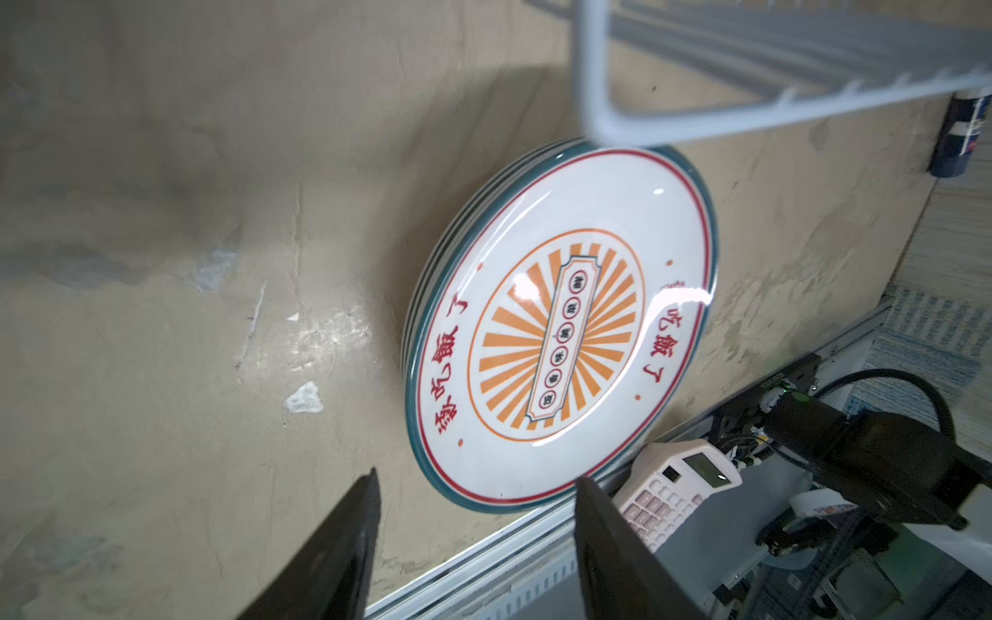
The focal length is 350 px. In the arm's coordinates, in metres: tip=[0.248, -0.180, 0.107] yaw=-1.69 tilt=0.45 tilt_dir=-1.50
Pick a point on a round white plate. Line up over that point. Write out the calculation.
Round white plate: pixel (559, 319)
Going straight down, the gripper lands at: (411, 379)
Gap right in the picture ≈ 0.088 m
Gap up in the picture ≈ 0.003 m
Picture right, in the arm's axes = (cos(yaw), sin(yaw)) = (cos(-1.69), sin(-1.69)) = (-0.119, -0.993)
Picture up, in the arm's axes = (-sin(yaw), cos(yaw)) = (0.993, -0.119)
Move = gap right · picture right + gap up · picture up = 0.088 · (-0.119, -0.993) + 0.003 · (0.993, -0.119) = (-0.007, -0.088) m
New position = tip + move = (0.248, -0.180) + (-0.007, -0.088) = (0.241, -0.268) m
Distance to move = √((-0.007)² + (-0.088)²) = 0.088 m
Lined up already (within 0.02 m)? 0.088 ≥ 0.02, so no
